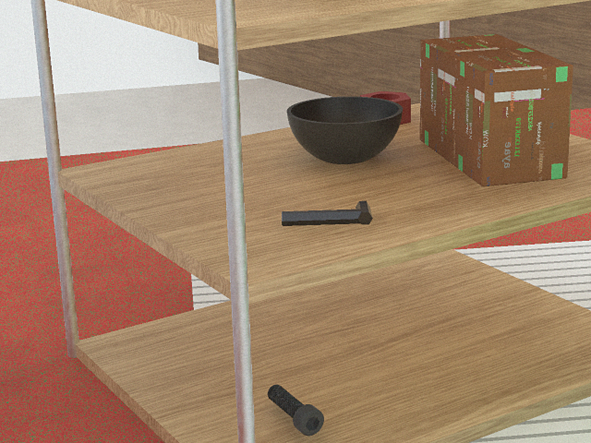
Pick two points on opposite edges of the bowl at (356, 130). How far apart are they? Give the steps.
Physical size ≈ 7.7 cm
Edges: (291, 130), (397, 130)
Apparent size = 397 − 291 = 106 px
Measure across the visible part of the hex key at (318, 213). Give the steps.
Physical size ≈ 5.5 cm
Edges: (281, 214), (370, 213)
Apparent size = √((370 − 281)² + (214 − 213)²) = 89 px
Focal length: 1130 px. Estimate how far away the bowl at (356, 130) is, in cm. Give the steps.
Depth = focal length × physical size ÷ apparent size = 1130 × 7.7 ÷ 106 = 82.1 cm
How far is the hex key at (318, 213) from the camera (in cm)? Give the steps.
Depth = focal length × physical size ÷ apparent size = 1130 × 5.5 ÷ 89 = 69.8 cm
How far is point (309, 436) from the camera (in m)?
0.74
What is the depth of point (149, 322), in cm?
91.5
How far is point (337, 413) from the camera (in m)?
0.77
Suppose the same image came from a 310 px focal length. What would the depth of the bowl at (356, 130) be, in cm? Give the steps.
Depth = focal length × physical size ÷ apparent size = 310 × 7.7 ÷ 106 = 22.5 cm
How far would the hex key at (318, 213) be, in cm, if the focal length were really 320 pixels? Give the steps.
Depth = focal length × physical size ÷ apparent size = 320 × 5.5 ÷ 89 = 19.8 cm
